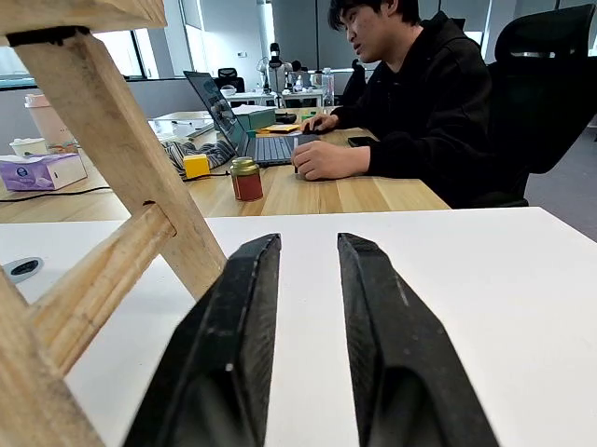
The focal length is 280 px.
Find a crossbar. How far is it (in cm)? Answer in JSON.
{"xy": [103, 278], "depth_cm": 11.9}
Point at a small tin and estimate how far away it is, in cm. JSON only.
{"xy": [247, 179], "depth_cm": 51.1}
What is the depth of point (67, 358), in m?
0.093
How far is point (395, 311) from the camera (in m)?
0.060
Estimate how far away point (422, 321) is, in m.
0.059
